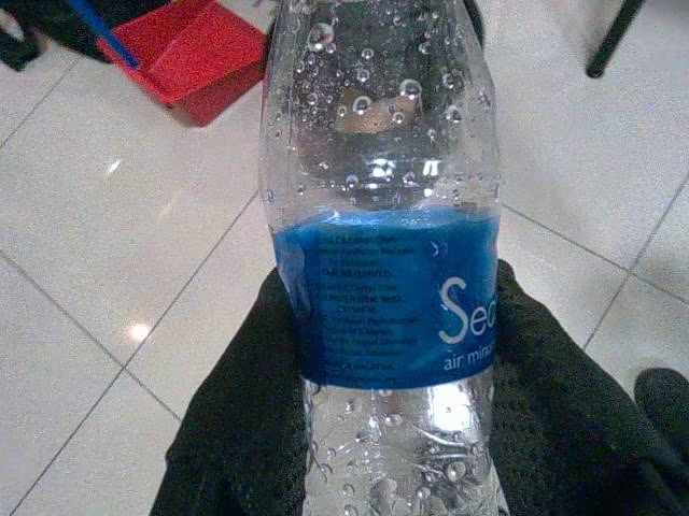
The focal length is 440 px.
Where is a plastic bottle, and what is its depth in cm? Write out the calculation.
Pixel: (381, 177)
Opposite edges: (277, 258), (496, 258)
Span in pixels = 496 − 277 = 219 px
Real span ≈ 3.8 cm
Distance = focal length × real span ÷ span in pixels = 440 × 3.8 ÷ 219 = 7.6 cm
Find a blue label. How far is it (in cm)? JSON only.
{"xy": [391, 289], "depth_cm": 6.7}
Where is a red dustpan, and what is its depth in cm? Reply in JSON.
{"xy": [199, 54], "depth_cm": 81.4}
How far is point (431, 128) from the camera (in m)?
0.076
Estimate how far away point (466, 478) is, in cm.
7.8
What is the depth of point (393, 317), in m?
0.068
